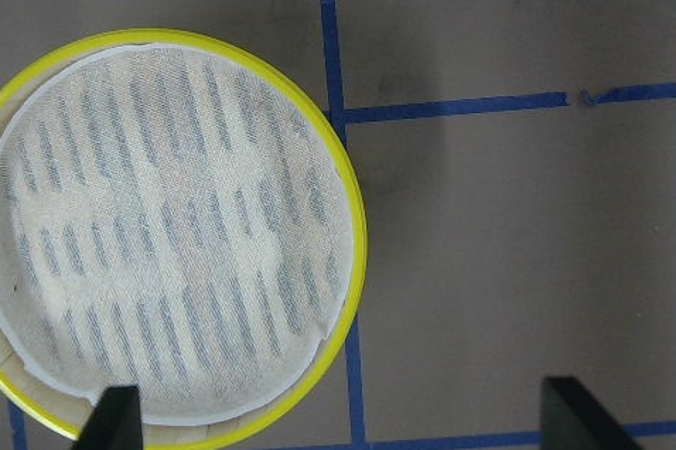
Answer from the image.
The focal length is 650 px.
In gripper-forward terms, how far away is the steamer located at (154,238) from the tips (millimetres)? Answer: 226 millimetres
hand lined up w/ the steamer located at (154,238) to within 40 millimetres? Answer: nope
